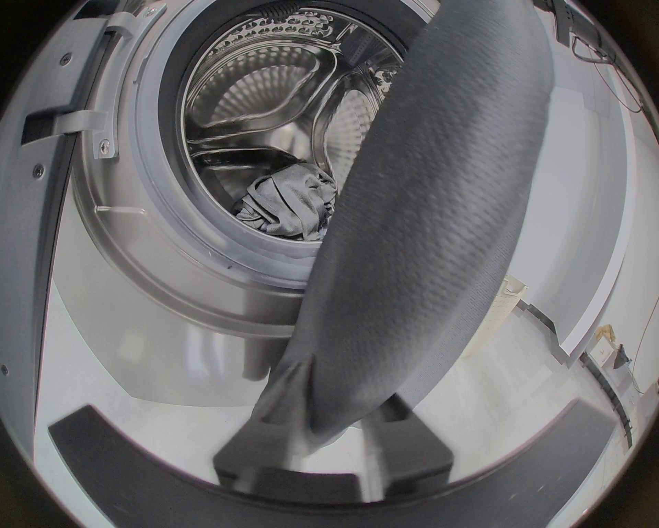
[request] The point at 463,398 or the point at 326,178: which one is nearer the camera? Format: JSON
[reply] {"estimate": "point at 326,178"}
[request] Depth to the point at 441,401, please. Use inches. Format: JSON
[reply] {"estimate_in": 14.8}
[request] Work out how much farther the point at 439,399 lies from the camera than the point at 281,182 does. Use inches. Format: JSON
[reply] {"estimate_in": 5.4}
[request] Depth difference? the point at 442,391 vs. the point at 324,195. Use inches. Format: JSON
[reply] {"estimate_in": 3.6}
